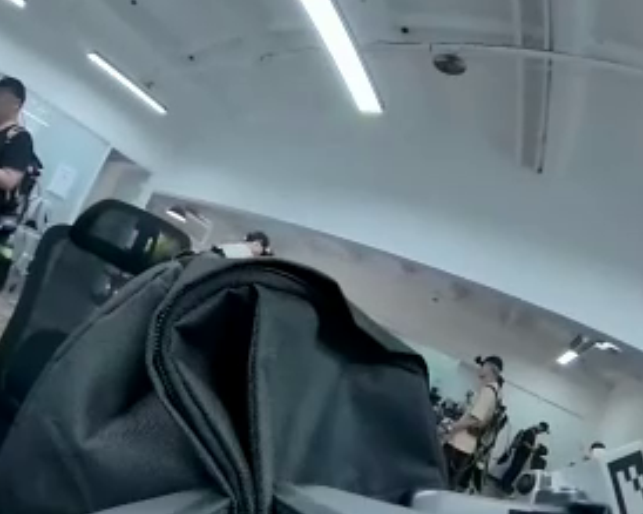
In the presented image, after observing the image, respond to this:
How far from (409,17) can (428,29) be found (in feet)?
0.566

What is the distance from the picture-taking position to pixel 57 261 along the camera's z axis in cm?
79.5

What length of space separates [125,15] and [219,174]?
2.395m

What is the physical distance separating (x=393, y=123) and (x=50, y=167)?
4423 mm

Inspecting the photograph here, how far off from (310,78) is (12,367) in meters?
3.912

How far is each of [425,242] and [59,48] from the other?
519.9 cm

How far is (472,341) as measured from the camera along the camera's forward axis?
4384 mm

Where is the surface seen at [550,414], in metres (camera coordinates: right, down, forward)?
(2.954, 1.833, 3.976)

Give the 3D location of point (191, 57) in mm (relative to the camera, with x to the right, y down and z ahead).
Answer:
(-1572, -2664, 4218)

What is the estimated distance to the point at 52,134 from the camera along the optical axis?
3.978 meters

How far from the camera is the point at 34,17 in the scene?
326.8 cm

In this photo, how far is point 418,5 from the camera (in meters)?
2.555

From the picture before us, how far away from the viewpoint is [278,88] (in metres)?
4.142

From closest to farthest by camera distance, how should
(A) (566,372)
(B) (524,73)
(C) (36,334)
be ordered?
(C) (36,334), (B) (524,73), (A) (566,372)

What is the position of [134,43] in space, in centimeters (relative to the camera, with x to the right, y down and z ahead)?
(-234.1, -299.4, 410.1)

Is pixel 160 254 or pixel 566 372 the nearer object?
pixel 160 254

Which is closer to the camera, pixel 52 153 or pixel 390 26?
pixel 390 26

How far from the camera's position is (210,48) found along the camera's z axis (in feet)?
13.003

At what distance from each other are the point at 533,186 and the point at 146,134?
5.244 metres

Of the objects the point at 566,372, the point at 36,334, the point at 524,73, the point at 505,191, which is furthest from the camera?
the point at 566,372

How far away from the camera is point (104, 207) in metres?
0.860

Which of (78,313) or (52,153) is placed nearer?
(78,313)

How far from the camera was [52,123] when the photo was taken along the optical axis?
155.78 inches
